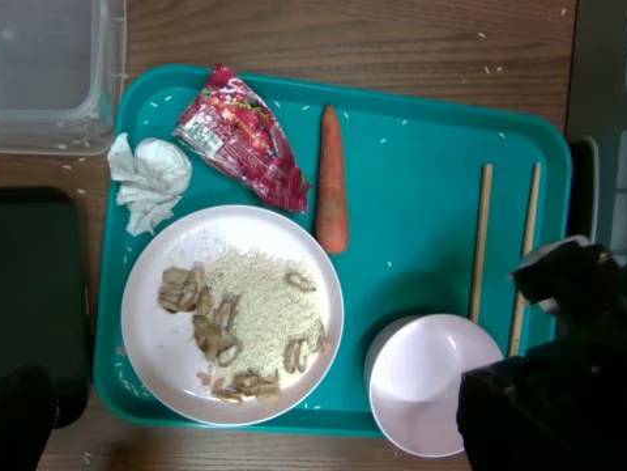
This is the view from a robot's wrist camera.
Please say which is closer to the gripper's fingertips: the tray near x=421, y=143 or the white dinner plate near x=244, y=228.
white dinner plate
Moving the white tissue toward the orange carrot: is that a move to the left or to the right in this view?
right
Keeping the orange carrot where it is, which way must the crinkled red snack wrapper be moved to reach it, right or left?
right
